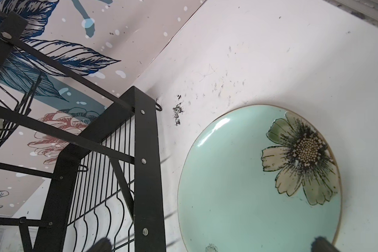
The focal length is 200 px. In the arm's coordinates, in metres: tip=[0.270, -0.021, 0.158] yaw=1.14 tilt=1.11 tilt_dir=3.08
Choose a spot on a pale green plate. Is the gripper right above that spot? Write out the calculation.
Pale green plate: at (252, 204)
Spot straight below the gripper: (293, 251)
Error right in the image ≈ -0.038 m
Error up in the image ≈ 0.045 m
Image right, in the arm's axes = (cos(yaw), sin(yaw)) = (cos(1.14), sin(1.14)) = (0.418, 0.909)
Image up, in the arm's axes = (-sin(yaw), cos(yaw)) = (-0.909, 0.418)
Move = error right × image right + error up × image up = -0.038 × (0.418, 0.909) + 0.045 × (-0.909, 0.418) = (-0.057, -0.016) m
Goal = tip + move = (0.270, -0.021) + (-0.057, -0.016) = (0.213, -0.037) m
Distance to move = √((-0.057)² + (-0.016)²) = 0.059 m
Lined up (within 0.02 m)? 0.059 ≥ 0.02, so no
